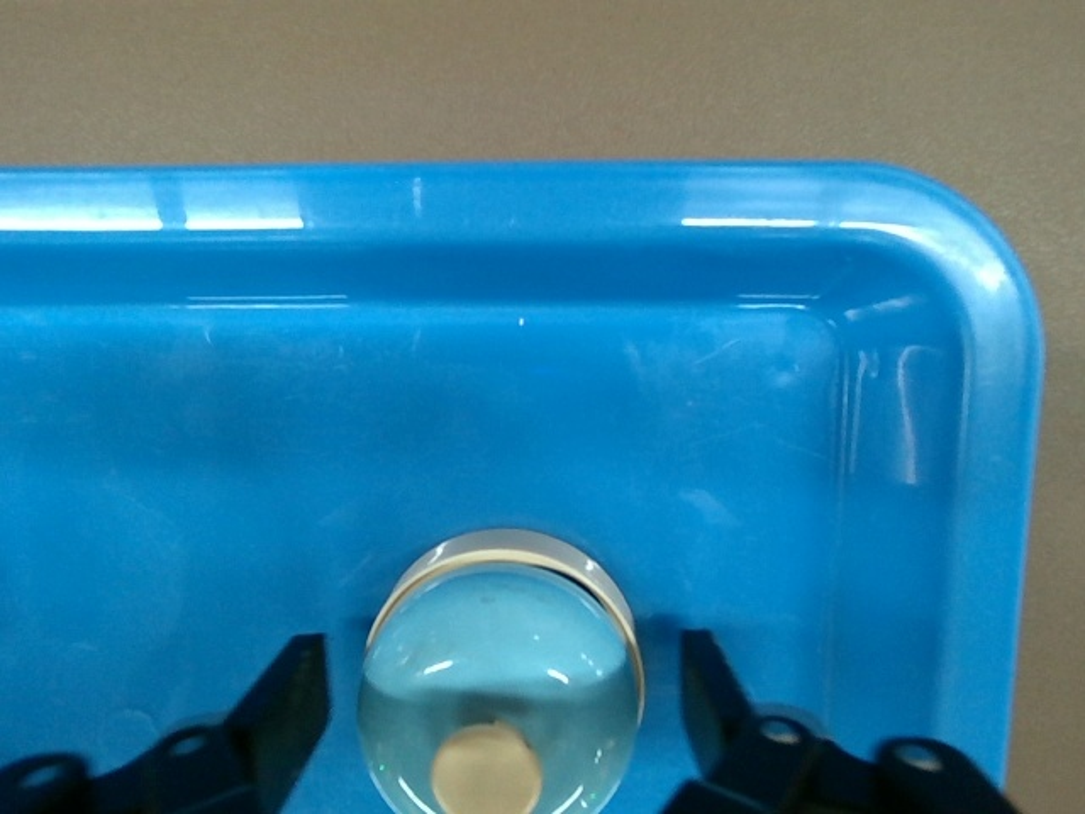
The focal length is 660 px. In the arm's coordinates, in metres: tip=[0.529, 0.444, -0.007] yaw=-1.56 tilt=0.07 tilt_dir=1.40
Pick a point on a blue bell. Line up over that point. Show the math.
Blue bell: pixel (500, 670)
Going straight down, the gripper lands at: (503, 648)
Gap right in the picture ≈ 0.004 m
Gap up in the picture ≈ 0.015 m (measured in the arm's xy plane; from this camera angle, the point appears below the landing spot)
Picture right, in the arm's axes = (cos(yaw), sin(yaw)) = (cos(-1.56), sin(-1.56)) = (0.011, -1.000)
Picture up, in the arm's axes = (-sin(yaw), cos(yaw)) = (1.000, 0.011)
Move = gap right · picture right + gap up · picture up = 0.004 · (0.011, -1.000) + 0.015 · (1.000, 0.011) = (0.015, -0.004) m
Goal = tip + move = (0.529, 0.444) + (0.015, -0.004) = (0.544, 0.440) m
Length of the move = √(0.015² + (-0.004)²) = 0.016 m
Lined up to begin with (within 0.02 m)? 0.016 < 0.02, so yes
